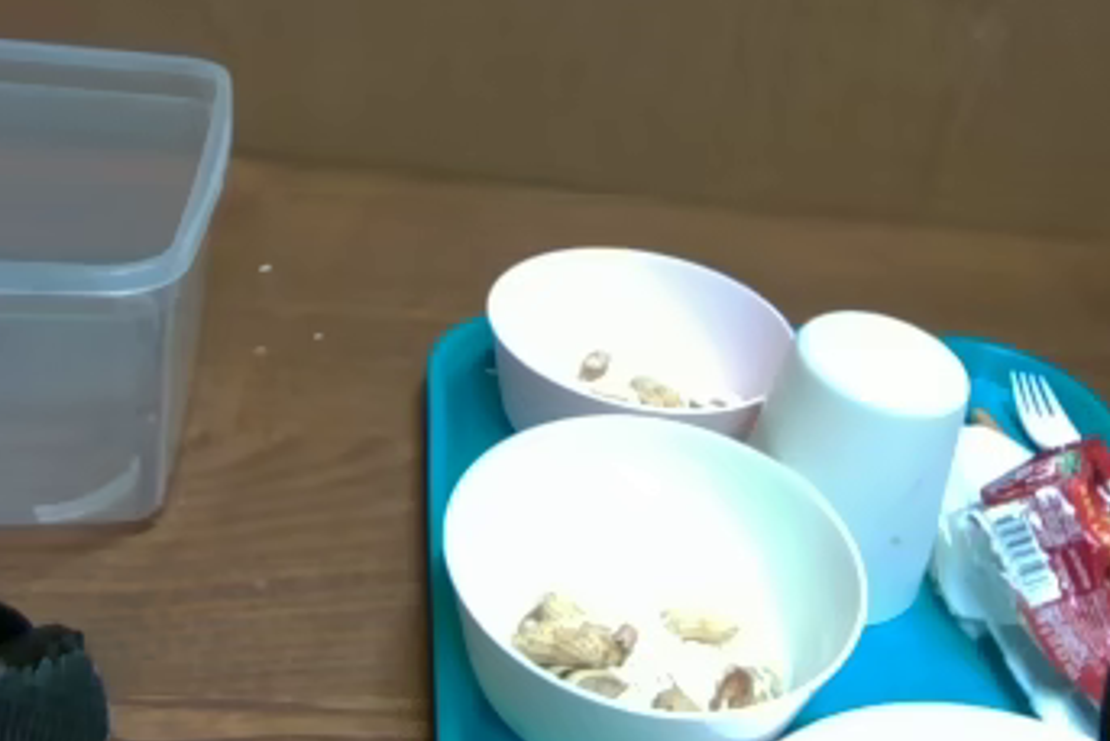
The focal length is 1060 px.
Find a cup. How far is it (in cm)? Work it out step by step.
Position in the image: (865, 409)
Endpoints: (752, 439), (944, 485)
Size in pixels = sqrt((944 - 752)^2 + (485 - 439)^2) = 197 px
Real size: about 6.1 cm
Depth = focal length * real size / size in pixels = 1060 * 6.1 / 197 = 32.8 cm
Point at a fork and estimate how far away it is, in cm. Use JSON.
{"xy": [1043, 422], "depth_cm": 46.3}
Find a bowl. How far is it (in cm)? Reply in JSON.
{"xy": [619, 509], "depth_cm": 32.9}
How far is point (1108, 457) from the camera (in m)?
0.356
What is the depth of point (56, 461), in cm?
31.5
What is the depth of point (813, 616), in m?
0.301
